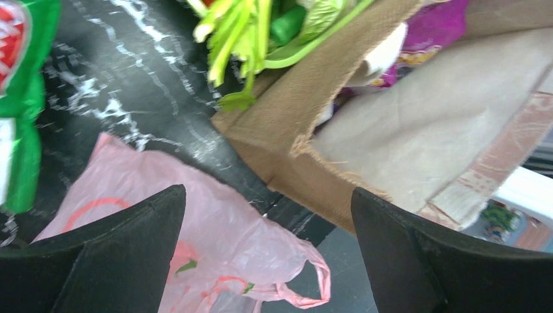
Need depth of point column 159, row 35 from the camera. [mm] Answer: around 331 mm
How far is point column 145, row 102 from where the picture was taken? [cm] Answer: around 33.9 cm
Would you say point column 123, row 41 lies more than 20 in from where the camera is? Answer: nope
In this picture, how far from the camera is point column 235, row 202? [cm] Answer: around 32.1 cm
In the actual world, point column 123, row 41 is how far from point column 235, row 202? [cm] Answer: around 22.3 cm
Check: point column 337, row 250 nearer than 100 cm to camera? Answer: yep
